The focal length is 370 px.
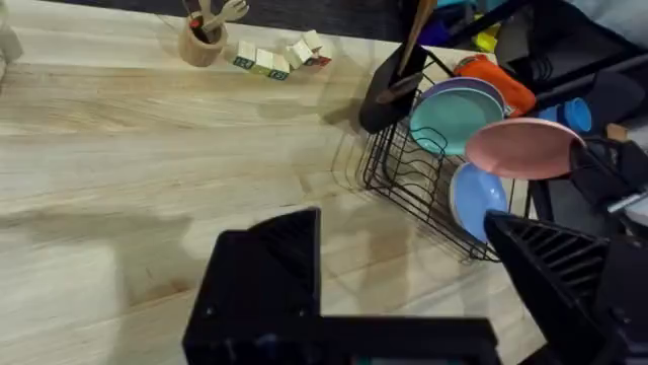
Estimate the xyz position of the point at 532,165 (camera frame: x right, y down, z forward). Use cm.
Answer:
(36.7, -3.6, 64.2)

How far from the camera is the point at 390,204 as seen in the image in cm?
72.5

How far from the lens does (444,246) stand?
2.566 feet

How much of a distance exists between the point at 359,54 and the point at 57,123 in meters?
0.545

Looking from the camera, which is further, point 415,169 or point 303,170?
point 415,169

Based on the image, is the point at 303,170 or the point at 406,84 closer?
the point at 406,84

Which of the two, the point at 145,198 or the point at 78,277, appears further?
the point at 145,198

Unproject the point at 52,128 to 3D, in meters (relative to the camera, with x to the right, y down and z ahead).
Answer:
(-0.334, -0.072, 0.457)

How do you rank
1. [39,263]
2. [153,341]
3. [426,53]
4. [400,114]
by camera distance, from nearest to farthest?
[39,263]
[153,341]
[400,114]
[426,53]

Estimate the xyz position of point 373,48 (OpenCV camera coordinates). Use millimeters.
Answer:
(111, -294, 787)

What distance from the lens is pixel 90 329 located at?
441mm

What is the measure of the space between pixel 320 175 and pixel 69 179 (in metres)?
0.367

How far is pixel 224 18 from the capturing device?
52.0 cm

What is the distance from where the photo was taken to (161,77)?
54.0 cm

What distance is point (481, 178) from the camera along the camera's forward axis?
826mm

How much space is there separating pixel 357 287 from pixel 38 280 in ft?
1.495

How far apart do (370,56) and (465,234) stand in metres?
0.440

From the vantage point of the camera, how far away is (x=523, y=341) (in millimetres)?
857

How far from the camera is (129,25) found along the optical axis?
1.736ft

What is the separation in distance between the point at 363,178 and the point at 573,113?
49.7 cm

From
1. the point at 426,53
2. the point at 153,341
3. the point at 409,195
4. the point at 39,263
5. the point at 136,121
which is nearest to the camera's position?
the point at 39,263

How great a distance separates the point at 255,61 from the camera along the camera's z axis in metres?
0.592

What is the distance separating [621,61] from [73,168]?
8.608 feet
